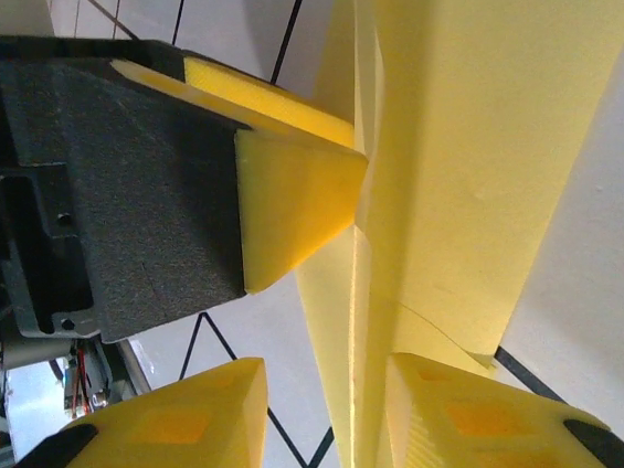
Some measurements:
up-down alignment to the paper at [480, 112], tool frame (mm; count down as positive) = -45
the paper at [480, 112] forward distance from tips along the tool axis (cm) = 5
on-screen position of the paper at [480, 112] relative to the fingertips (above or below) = above
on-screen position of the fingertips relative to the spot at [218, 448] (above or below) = above
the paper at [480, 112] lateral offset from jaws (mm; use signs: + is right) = +43
